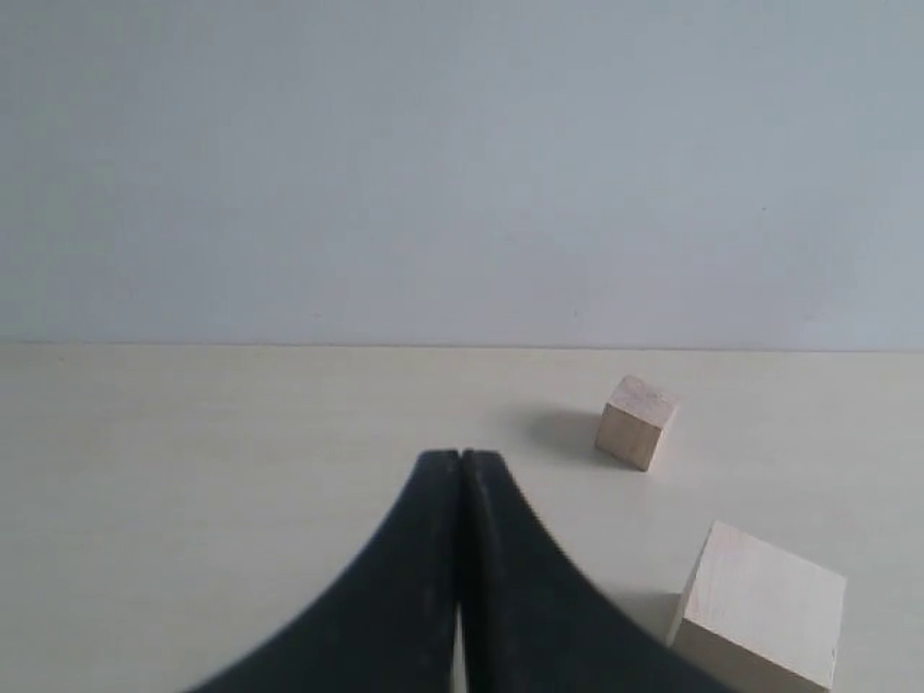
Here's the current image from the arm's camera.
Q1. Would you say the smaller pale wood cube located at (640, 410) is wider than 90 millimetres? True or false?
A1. False.

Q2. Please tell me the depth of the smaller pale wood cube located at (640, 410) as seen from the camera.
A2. 58.3 centimetres.

